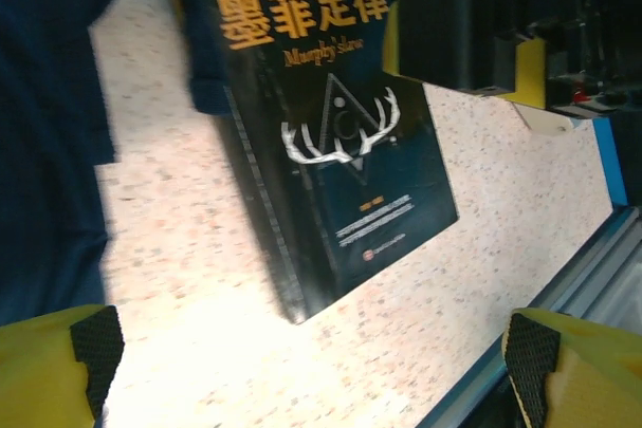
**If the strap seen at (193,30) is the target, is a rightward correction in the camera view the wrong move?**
yes

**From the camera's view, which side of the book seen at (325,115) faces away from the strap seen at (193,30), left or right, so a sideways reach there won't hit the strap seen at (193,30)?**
right

